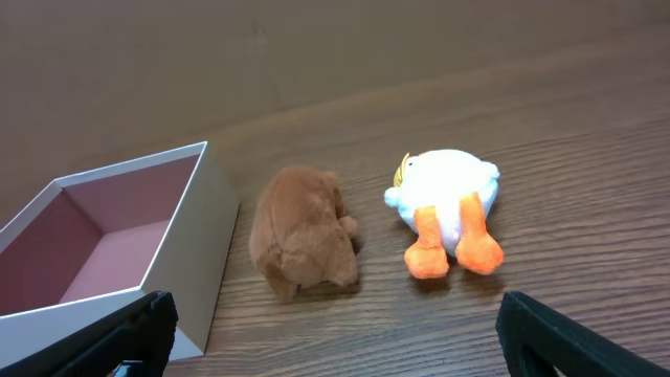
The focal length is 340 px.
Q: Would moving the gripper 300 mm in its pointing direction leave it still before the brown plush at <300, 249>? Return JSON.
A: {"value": false}
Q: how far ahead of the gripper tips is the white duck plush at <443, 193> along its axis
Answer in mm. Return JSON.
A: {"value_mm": 165}
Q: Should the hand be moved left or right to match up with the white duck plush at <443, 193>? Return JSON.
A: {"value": "right"}
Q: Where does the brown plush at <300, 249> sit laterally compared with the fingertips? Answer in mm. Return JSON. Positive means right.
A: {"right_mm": -24}
